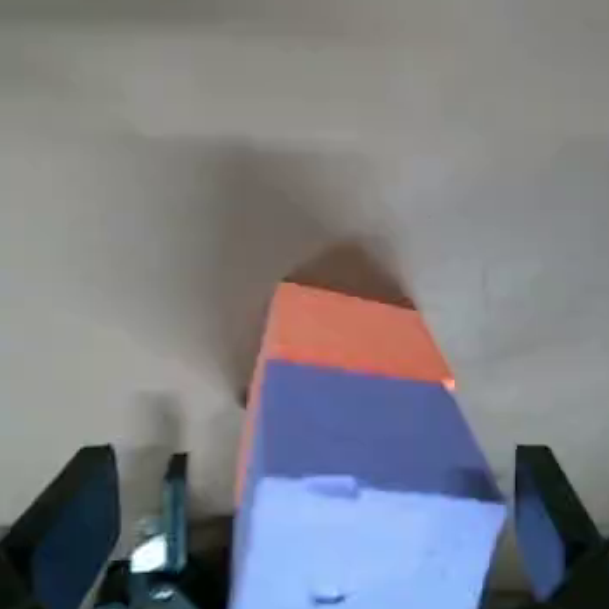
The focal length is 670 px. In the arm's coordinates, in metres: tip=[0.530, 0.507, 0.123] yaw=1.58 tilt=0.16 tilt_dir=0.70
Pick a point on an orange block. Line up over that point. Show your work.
Orange block: pixel (316, 327)
Spot straight below the gripper: (322, 446)
Error right in the image ≈ 0.001 m
Error up in the image ≈ -0.002 m
Image right, in the arm's axes = (cos(yaw), sin(yaw)) = (cos(1.58), sin(1.58)) = (-0.009, 1.000)
Image up, in the arm's axes = (-sin(yaw), cos(yaw)) = (-1.000, -0.009)
Move = error right × image right + error up × image up = 0.001 × (-0.009, 1.000) + (-0.002) × (-1.000, -0.009) = (0.002, 0.001) m
New position = tip + move = (0.530, 0.507) + (0.002, 0.001) = (0.532, 0.508) m
Distance to move = √(0.002² + 0.001²) = 0.002 m
Lined up already (within 0.02 m)? 0.002 < 0.02, so yes
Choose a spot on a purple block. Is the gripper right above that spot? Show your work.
Purple block: pixel (370, 516)
Spot straight below the gripper: (322, 446)
Error right in the image ≈ 0.010 m
Error up in the image ≈ -0.011 m
Image right, in the arm's axes = (cos(yaw), sin(yaw)) = (cos(1.58), sin(1.58)) = (-0.009, 1.000)
Image up, in the arm's axes = (-sin(yaw), cos(yaw)) = (-1.000, -0.009)
Move = error right × image right + error up × image up = 0.010 × (-0.009, 1.000) + (-0.011) × (-1.000, -0.009) = (0.011, 0.010) m
New position = tip + move = (0.530, 0.507) + (0.011, 0.010) = (0.541, 0.517) m
Distance to move = √(0.011² + 0.010²) = 0.015 m
Lined up (within 0.02 m)? 0.015 < 0.02, so yes
